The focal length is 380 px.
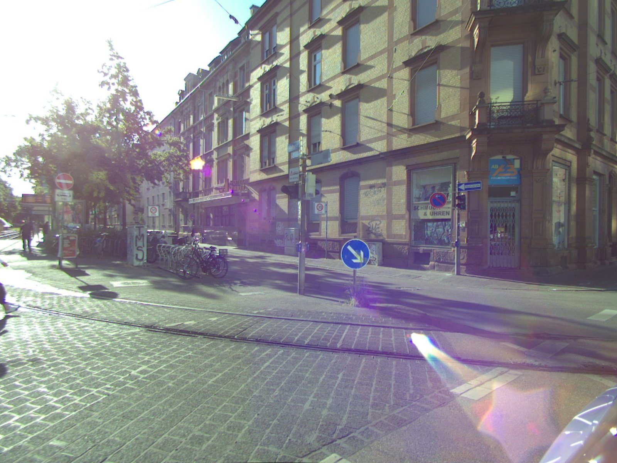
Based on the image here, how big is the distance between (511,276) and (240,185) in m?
21.7

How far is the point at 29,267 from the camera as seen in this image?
565 inches

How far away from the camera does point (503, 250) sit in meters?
14.4

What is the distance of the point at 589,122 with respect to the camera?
15.9m

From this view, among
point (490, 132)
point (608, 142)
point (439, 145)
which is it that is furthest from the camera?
point (608, 142)

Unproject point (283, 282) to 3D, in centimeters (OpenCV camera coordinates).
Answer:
(-85, 159, 1248)

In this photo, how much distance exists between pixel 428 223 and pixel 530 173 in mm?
5474

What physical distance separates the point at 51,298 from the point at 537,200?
15044mm

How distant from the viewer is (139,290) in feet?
32.1

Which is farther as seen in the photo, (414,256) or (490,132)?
(414,256)

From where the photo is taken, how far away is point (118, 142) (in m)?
27.2

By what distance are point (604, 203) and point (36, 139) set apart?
42.2m

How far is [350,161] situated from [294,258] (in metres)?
6.24

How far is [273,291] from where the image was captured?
10.3 metres

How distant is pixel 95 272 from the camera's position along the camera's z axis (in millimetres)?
13576

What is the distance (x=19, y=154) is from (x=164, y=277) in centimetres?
2821

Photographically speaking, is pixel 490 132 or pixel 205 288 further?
pixel 490 132

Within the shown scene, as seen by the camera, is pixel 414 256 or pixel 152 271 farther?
pixel 414 256

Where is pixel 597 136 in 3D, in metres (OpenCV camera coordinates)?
(11.24, -3.59, 15.88)

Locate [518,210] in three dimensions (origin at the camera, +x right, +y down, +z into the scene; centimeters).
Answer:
(740, -72, 1419)

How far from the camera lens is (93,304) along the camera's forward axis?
7815mm

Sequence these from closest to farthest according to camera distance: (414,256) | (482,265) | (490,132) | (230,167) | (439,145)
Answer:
(490,132) < (482,265) < (439,145) < (414,256) < (230,167)

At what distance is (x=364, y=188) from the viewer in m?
18.9
